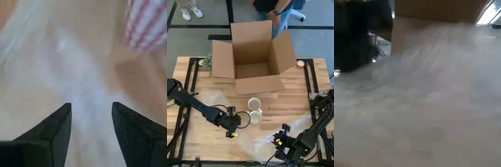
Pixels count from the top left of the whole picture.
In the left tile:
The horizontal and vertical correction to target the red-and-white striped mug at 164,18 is 8 cm right and 7 cm up.
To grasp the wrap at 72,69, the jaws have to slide left.
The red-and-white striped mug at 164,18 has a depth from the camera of 16 cm.
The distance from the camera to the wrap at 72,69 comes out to 21 cm.
